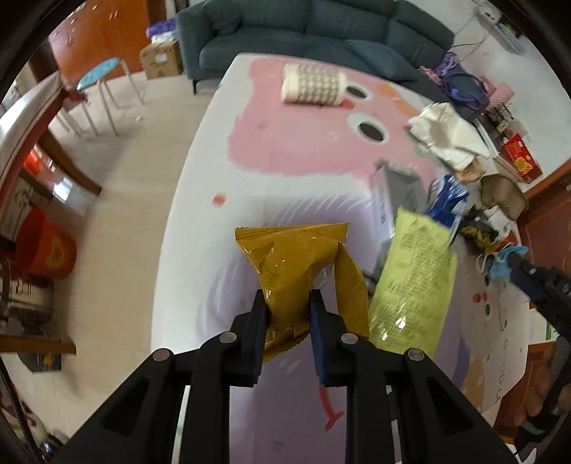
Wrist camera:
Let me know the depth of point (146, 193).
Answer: That's 88.7 cm.
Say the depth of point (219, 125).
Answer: Looks like 24.0 cm.
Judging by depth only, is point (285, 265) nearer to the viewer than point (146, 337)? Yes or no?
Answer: Yes
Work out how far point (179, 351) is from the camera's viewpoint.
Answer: That's 15.5 cm.
